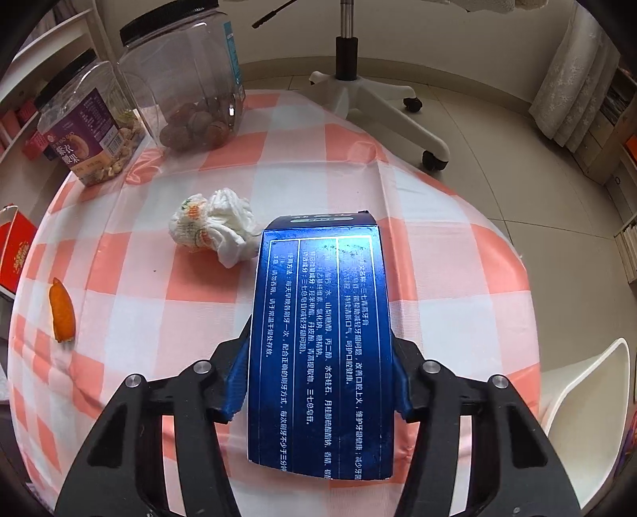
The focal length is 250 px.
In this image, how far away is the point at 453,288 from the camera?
13.9 cm

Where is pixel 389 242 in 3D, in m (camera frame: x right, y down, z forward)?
(0.045, -0.011, 0.152)

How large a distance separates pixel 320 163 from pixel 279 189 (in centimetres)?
4.1

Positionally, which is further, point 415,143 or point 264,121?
point 415,143

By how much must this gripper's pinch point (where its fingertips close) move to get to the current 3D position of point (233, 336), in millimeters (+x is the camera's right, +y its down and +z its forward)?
(-51, 8, 4)

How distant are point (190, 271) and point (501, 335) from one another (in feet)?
0.703

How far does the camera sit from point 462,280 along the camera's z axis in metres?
0.141

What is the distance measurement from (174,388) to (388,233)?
0.143 m

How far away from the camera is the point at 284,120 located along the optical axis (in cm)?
22.2

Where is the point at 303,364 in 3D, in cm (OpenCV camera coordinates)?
(-0.6, 4.0, 8.8)

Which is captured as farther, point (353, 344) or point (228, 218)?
point (228, 218)

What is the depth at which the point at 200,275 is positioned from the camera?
0.493 ft

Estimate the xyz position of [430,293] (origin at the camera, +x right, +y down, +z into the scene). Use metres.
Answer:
(0.068, 0.020, 0.137)

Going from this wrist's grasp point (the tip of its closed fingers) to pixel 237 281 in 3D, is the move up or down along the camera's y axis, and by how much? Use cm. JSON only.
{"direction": "up", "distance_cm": 2.3}

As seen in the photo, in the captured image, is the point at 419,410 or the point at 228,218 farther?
the point at 228,218

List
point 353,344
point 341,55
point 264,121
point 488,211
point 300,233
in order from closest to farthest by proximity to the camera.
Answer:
point 353,344 < point 300,233 < point 264,121 < point 341,55 < point 488,211

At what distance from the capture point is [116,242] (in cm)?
16.3

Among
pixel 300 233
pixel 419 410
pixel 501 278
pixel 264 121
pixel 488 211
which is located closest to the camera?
pixel 419 410

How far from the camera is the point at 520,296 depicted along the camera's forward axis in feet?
0.447

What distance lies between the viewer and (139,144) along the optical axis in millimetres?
234

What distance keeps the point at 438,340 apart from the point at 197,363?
124 mm

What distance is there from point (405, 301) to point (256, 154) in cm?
16.8

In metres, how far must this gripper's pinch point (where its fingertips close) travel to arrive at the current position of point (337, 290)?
0.038

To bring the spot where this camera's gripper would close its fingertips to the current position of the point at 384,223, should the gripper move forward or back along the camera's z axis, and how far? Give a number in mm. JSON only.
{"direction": "forward", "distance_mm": 29}

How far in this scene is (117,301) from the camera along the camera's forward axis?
0.464 feet

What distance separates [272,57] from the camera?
0.760 meters

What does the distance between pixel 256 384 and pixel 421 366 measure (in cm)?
6.3
